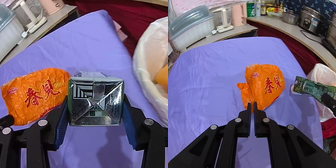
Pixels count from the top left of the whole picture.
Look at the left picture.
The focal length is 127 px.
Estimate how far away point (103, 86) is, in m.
0.101
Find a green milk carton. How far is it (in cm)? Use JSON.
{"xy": [96, 98], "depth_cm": 10.0}
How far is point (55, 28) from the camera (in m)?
0.666
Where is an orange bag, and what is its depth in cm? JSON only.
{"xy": [34, 93], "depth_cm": 20.6}
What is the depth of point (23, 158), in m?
0.189
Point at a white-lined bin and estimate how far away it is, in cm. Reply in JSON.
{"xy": [156, 44], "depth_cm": 27.1}
